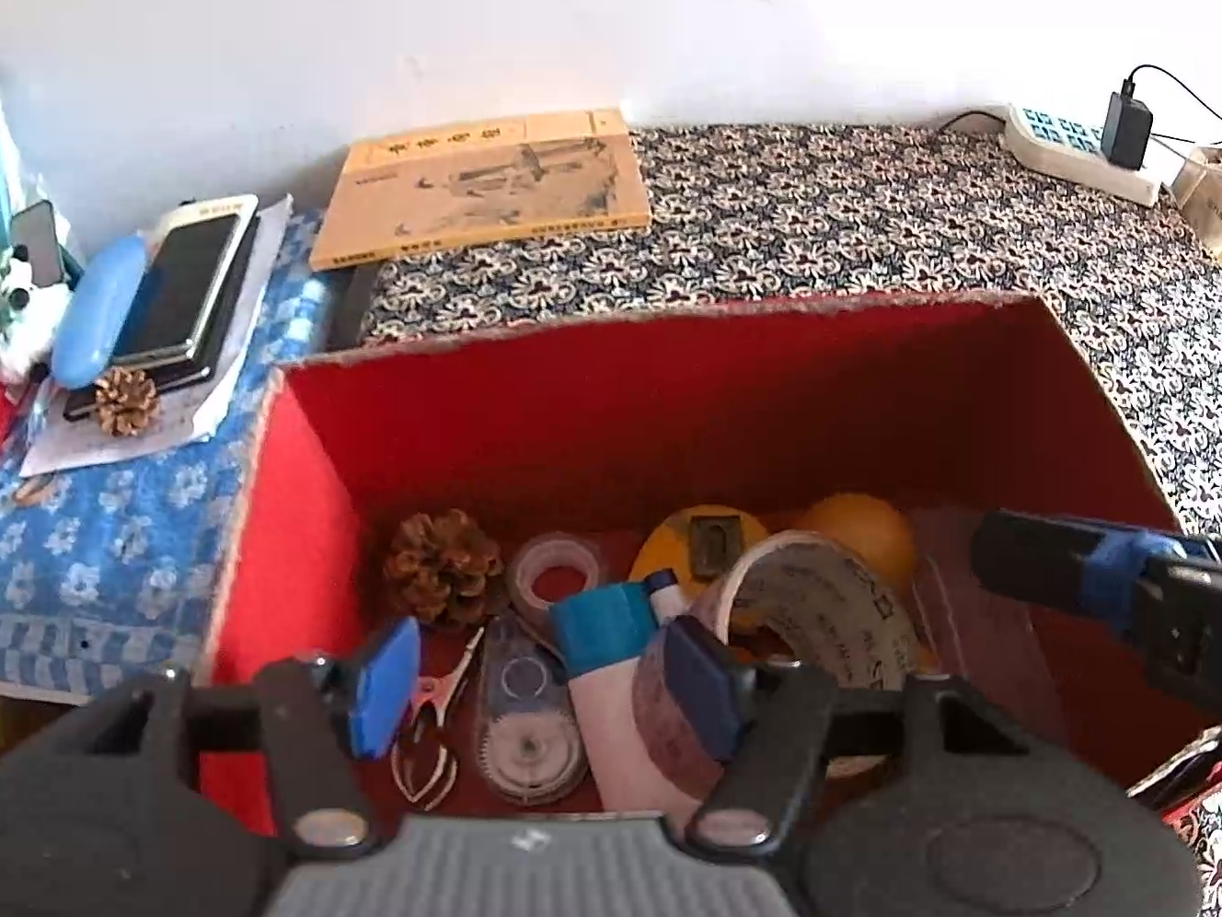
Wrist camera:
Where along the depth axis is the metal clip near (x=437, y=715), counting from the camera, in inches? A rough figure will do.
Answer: I'd say 10 inches.
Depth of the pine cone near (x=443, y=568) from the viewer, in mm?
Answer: It's 270 millimetres away.
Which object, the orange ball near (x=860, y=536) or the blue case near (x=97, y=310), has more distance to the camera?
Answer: The blue case is the more distant one.
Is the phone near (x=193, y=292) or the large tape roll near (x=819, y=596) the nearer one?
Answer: I'd say the large tape roll.
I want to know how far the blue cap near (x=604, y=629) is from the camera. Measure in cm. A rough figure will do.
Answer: Roughly 25 centimetres.
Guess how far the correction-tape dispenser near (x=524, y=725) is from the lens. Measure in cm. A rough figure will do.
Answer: About 25 centimetres from the camera.
